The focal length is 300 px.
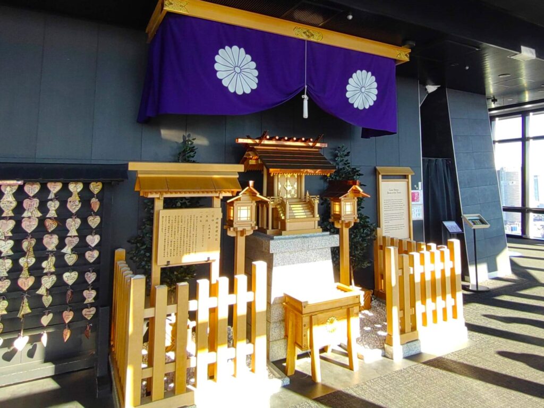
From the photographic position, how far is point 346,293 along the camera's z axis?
8.44 feet

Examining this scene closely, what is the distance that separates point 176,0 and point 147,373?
9.58 feet

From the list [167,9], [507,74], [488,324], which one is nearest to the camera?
[167,9]

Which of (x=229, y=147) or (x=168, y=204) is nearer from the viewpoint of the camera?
(x=168, y=204)

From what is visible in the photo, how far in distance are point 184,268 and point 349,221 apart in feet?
6.07

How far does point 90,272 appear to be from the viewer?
2580 millimetres

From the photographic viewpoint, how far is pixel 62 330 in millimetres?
2707

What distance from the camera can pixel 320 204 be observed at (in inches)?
157

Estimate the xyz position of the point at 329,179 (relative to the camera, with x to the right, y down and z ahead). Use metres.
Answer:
(0.77, -0.32, 4.03)

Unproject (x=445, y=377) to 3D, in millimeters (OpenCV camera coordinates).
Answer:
(1378, 1374, 2393)

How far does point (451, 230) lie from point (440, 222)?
0.58 meters

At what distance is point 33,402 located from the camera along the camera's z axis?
2186 mm

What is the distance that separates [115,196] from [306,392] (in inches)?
96.6

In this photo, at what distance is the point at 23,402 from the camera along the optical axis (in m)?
2.17

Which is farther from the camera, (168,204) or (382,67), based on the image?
(382,67)

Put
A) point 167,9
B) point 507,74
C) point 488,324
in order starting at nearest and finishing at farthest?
point 167,9 → point 488,324 → point 507,74

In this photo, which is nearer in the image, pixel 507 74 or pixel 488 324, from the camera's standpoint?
pixel 488 324

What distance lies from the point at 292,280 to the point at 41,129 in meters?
2.69

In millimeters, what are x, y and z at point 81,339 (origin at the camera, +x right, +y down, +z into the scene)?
(-1778, 1264, 2812)

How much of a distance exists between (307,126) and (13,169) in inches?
121

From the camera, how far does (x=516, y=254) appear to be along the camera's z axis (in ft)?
23.0

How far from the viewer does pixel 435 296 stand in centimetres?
296

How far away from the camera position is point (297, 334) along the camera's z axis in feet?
7.97
